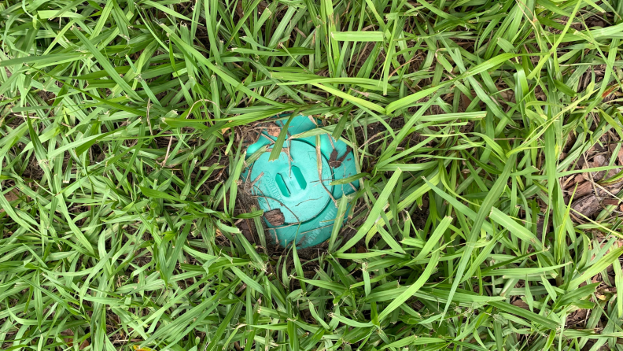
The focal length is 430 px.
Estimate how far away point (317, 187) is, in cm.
32.4
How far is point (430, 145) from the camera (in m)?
0.324
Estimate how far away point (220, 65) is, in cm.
30.6
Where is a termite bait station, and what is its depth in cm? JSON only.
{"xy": [300, 183], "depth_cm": 32.5}
